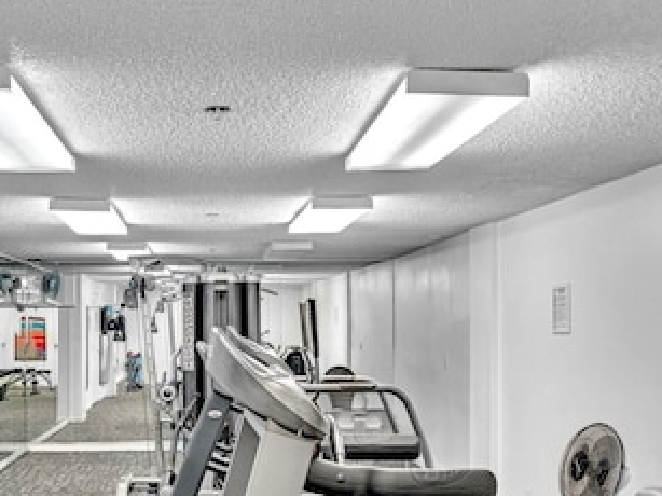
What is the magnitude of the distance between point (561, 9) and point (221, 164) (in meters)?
2.29

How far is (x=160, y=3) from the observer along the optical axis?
2173 mm

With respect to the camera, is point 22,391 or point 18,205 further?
point 22,391

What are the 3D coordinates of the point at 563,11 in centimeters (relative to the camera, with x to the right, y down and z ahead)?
(60, -61, 241)

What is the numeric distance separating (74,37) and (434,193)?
3296 millimetres

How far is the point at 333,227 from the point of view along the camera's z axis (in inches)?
263

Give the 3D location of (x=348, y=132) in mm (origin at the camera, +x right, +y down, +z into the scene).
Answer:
(61, -488, 3713)

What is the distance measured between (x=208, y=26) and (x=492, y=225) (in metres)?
4.90

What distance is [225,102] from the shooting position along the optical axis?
3.15 metres

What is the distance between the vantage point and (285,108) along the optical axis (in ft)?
10.7

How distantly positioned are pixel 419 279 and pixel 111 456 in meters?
4.02

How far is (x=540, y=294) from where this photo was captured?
6067mm

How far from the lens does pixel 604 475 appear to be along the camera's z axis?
3.42m

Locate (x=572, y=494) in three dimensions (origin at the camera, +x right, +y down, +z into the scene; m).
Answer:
(1.00, 1.04, 3.55)

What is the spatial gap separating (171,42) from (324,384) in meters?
3.47

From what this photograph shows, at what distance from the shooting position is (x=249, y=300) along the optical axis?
28.7ft

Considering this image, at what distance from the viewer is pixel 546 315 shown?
594 centimetres

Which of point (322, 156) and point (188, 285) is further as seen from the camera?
point (188, 285)

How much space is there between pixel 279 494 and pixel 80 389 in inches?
425

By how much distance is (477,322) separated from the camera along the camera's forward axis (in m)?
7.14

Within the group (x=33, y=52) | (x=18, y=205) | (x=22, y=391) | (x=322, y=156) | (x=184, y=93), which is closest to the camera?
(x=33, y=52)

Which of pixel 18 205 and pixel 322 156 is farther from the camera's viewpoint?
pixel 18 205

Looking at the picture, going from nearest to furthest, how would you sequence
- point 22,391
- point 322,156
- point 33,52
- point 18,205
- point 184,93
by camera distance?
1. point 33,52
2. point 184,93
3. point 322,156
4. point 18,205
5. point 22,391
